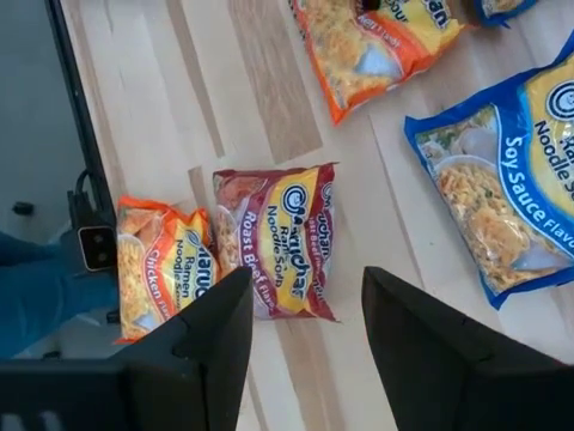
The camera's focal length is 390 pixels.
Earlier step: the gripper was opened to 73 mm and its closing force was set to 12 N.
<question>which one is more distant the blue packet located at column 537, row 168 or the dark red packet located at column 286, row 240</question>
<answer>It would be the dark red packet.</answer>
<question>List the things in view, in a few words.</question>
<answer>Ramen packets, wooden table, black gripper fingers</answer>
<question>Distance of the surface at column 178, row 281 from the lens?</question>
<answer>33.7 cm, roughly.</answer>
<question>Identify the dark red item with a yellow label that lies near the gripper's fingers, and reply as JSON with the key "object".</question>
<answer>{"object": "packet of roast beef flavor ramen noodles"}</answer>
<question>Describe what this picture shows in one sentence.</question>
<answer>Several colourful packets of Maruchan ramen noodles lie on a light wooden surface, with a dark two-fingered gripper reaching in from the bottom of the view.</answer>
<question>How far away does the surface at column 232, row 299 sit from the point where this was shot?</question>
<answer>It's 8.1 cm away.</answer>
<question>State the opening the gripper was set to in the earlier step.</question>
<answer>73 mm</answer>
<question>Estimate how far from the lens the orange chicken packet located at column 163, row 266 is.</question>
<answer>Looks like 34.2 cm.</answer>
